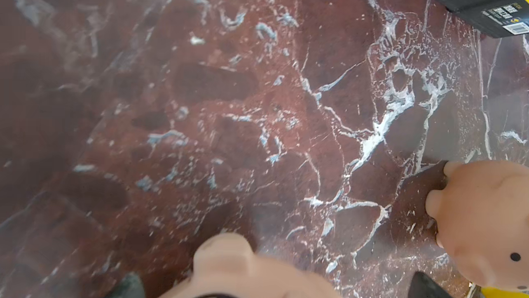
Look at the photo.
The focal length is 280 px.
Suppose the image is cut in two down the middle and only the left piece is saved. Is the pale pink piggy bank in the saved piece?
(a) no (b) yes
(a)

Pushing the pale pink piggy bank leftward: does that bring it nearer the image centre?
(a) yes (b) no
(a)

